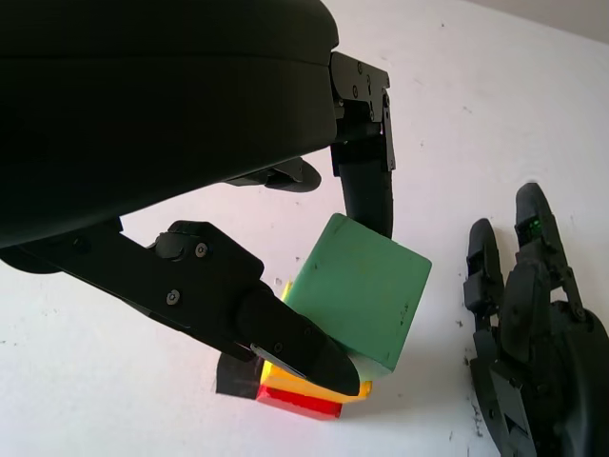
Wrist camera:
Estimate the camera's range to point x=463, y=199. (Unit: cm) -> 32.1
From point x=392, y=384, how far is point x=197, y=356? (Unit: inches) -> 5.2
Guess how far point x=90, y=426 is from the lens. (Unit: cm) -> 21.6
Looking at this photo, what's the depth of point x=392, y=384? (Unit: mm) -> 253
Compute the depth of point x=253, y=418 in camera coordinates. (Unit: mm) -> 231
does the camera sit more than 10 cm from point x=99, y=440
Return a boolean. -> true
